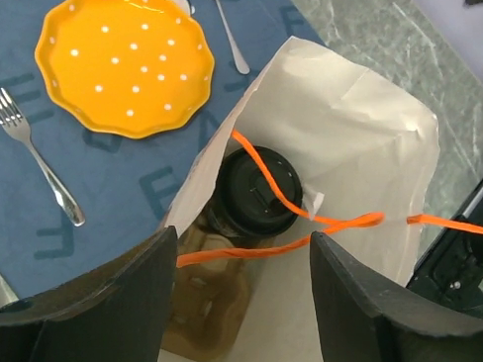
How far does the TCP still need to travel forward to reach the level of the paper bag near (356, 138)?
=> Roughly 0.141 m.
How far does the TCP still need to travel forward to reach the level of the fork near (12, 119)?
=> Roughly 0.238 m.
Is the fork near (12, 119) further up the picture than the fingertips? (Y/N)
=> Y.
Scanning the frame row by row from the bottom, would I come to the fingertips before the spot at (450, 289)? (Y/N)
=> N.
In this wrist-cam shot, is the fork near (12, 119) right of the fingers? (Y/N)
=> N.
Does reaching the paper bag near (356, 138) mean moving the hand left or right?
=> Right.
